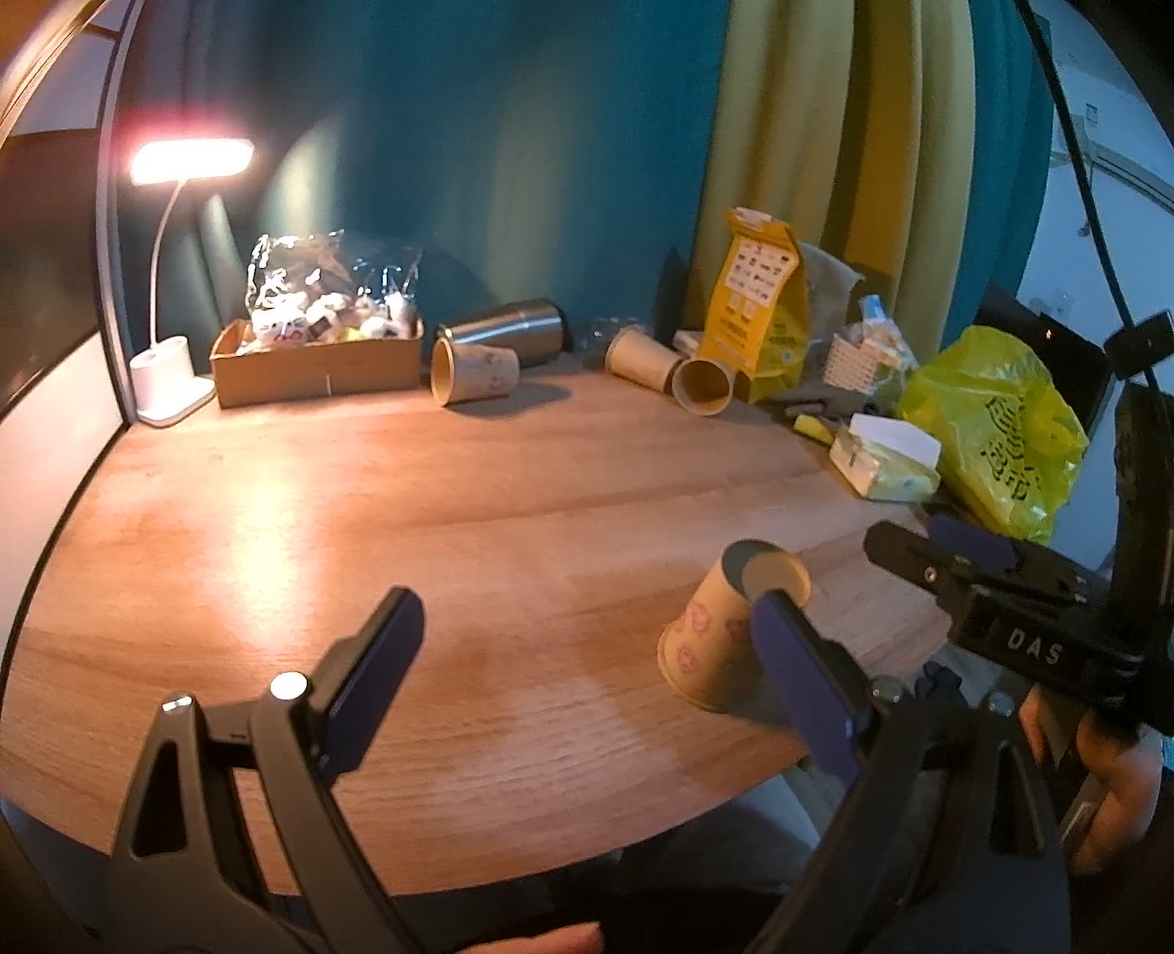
For the paper cup located at [467, 372], the width is 60 millimeters.
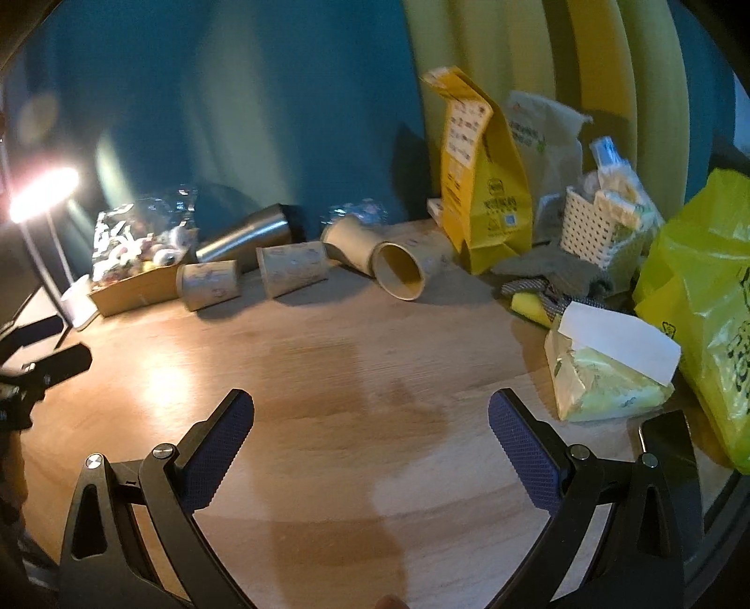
For the tan paper cup located at [293, 267], the width is 59 millimeters.
